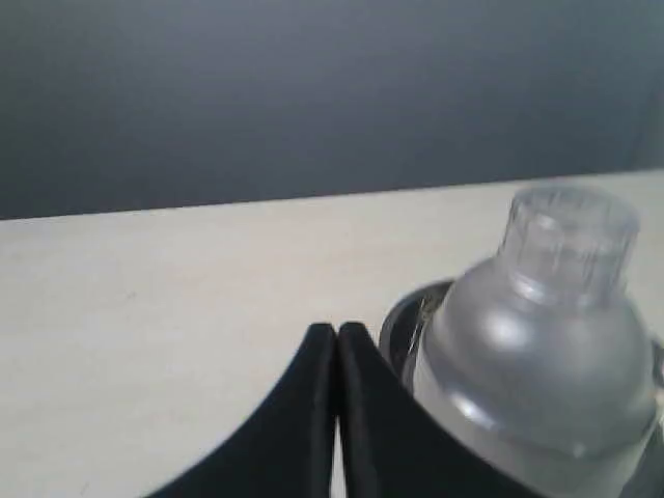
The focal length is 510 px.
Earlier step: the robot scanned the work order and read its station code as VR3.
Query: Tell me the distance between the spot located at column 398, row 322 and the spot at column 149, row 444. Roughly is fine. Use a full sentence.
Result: In the real scene, the spot located at column 398, row 322 and the spot at column 149, row 444 are separated by 8 in, point to point.
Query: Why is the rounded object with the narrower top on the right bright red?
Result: It isn't red; it is a silvery grey.
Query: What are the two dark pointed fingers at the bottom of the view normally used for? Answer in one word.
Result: Grasping
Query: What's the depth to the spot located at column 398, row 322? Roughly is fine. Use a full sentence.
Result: Along the camera's viewing axis, the spot located at column 398, row 322 is 16 in out.
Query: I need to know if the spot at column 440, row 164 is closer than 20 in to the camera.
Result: nope
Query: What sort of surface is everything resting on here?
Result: It is a pale, flat tabletop.
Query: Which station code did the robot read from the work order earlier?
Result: The station code it read was VR3.
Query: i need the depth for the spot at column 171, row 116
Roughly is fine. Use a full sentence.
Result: Seen from the camera, the spot at column 171, row 116 lies at a depth of 34 in.
